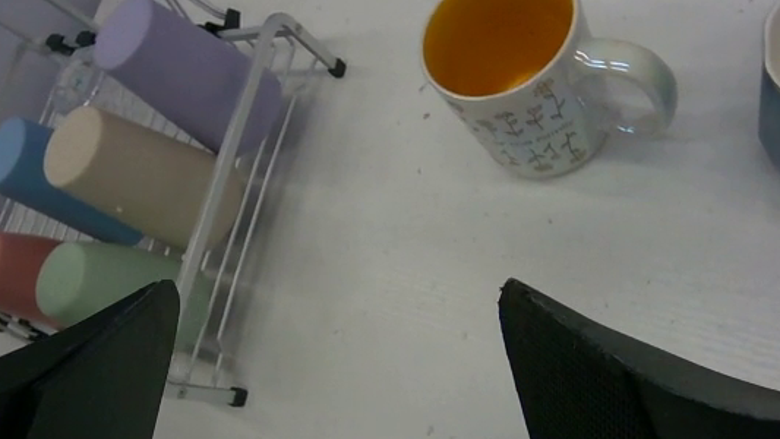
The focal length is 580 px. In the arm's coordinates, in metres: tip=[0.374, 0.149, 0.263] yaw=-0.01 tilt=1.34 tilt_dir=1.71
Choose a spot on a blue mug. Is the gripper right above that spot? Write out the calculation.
Blue mug: at (776, 110)
Where the gripper would land: (559, 385)
Error right in the picture ≈ 0.127 m
Error up in the picture ≈ 0.095 m
Picture right, in the arm's axes = (cos(yaw), sin(yaw)) = (cos(-0.01), sin(-0.01)) = (1.000, -0.010)
Picture up, in the arm's axes = (-sin(yaw), cos(yaw)) = (0.010, 1.000)
Move = error right × picture right + error up × picture up = 0.127 × (1.000, -0.010) + 0.095 × (0.010, 1.000) = (0.128, 0.094) m
Target = tip + move = (0.374, 0.149) + (0.128, 0.094) = (0.502, 0.243) m
Distance to move = √(0.128² + 0.094²) = 0.159 m
Lined up (within 0.02 m)? 0.159 ≥ 0.02, so no
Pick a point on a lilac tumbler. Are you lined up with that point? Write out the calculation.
Lilac tumbler: at (188, 73)
Where the gripper would land: (559, 385)
Error right in the picture ≈ -0.193 m
Error up in the picture ≈ 0.211 m
Picture right, in the arm's axes = (cos(yaw), sin(yaw)) = (cos(-0.01), sin(-0.01)) = (1.000, -0.010)
Picture up, in the arm's axes = (-sin(yaw), cos(yaw)) = (0.010, 1.000)
Move = error right × picture right + error up × picture up = -0.193 × (1.000, -0.010) + 0.211 × (0.010, 1.000) = (-0.191, 0.213) m
Target = tip + move = (0.374, 0.149) + (-0.191, 0.213) = (0.183, 0.362) m
Distance to move = √((-0.191)² + 0.213²) = 0.286 m
Lined up (within 0.02 m)? 0.286 ≥ 0.02, so no
